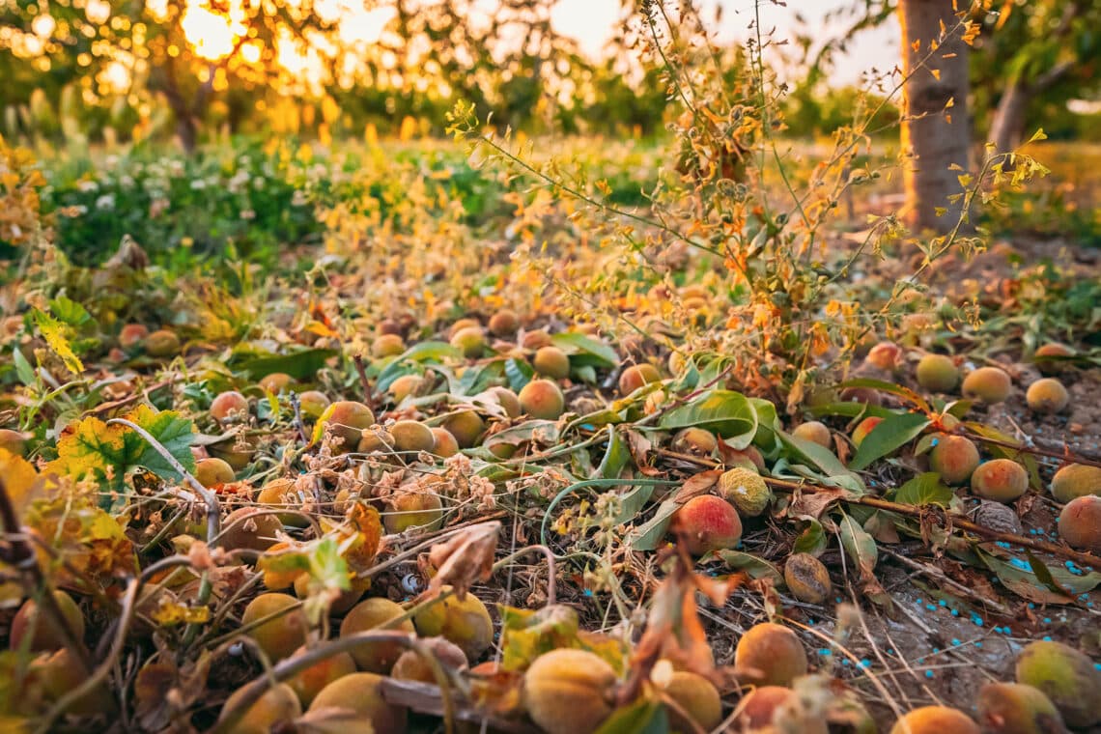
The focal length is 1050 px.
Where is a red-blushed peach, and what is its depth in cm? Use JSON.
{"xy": [707, 523], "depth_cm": 80.3}
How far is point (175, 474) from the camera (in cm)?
78.2
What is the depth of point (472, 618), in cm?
69.9
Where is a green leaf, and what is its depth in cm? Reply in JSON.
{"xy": [282, 363], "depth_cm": 111.2}
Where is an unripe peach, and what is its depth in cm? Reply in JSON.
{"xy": [458, 624], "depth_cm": 69.5}
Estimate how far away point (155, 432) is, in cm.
80.1
